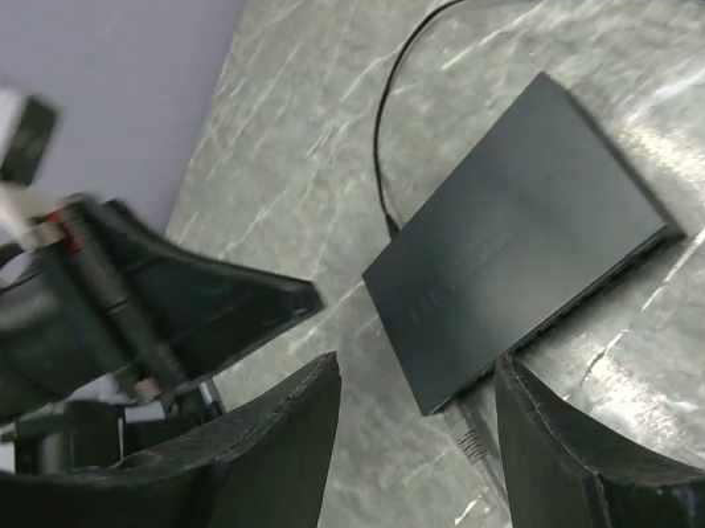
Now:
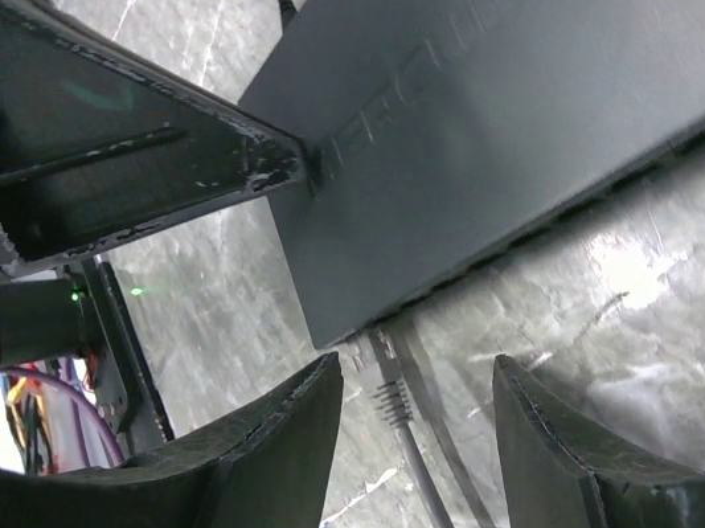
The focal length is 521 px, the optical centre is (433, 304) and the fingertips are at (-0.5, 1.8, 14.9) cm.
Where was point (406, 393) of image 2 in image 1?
[482, 440]
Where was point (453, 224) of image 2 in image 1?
[504, 327]
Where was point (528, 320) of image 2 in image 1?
[552, 380]
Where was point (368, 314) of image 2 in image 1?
[456, 386]
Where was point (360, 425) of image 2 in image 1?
[448, 475]
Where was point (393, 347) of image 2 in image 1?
[470, 411]
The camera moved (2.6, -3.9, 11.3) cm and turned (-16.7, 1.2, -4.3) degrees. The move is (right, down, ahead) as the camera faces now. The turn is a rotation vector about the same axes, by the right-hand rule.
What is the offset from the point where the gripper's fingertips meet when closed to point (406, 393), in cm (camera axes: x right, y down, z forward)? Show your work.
In image 1: (482, 440)
Lens distortion: small
Corrected for the turn = (482, 440) rotated by (16.7, -1.2, 4.3) degrees = (465, 288)
Disparity in y = 288 - 393 = -105 px
Pixels from centre = 288 - 304 = -16 px
Depth = (focal length * move down - pixels from centre * move ahead) / disparity = (521 * (-3.9) - (-16) * 11.3) / (-105) = (-2031.9 - (-180.8)) / (-105) = -1851.1 / (-105) = 17.6 cm
Right of the camera = (x - centre x) * depth / focal length = (406 - 433) * 17.6 / 521 = -0.9 cm
Down from the camera = (y - centre y) * depth / focal length = (393 - 304) * 17.6 / 521 = 3.0 cm
Offset = (right, down, depth) - fingertips = (-0.9, 3.0, 17.6) - (-0.5, 1.8, 14.9) = (-0.4, 1.2, 2.7) cm
Between the fingers? no
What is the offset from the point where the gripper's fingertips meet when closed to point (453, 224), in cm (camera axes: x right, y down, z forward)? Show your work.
In image 1: (504, 327)
Lens distortion: small
Corrected for the turn = (504, 327) rotated by (16.7, -1.2, 4.3) degrees = (499, 178)
Disparity in x = 499 - 453 = 46 px
Pixels from centre = 499 - 433 = 66 px
Depth = (focal length * move right - pixels from centre * move ahead) / disparity = (521 * 2.6 - 66 * 11.3) / 46 = (1354.6 - 745.8) / 46 = 608.8 / 46 = 13.2 cm
Right of the camera = (x - centre x) * depth / focal length = (453 - 433) * 13.2 / 521 = 0.5 cm
Down from the camera = (y - centre y) * depth / focal length = (224 - 304) * 13.2 / 521 = -2.0 cm
Offset = (right, down, depth) - fingertips = (0.5, -2.0, 13.2) - (-0.5, 1.8, 14.9) = (1.0, -3.8, -1.7) cm
Between the fingers? no
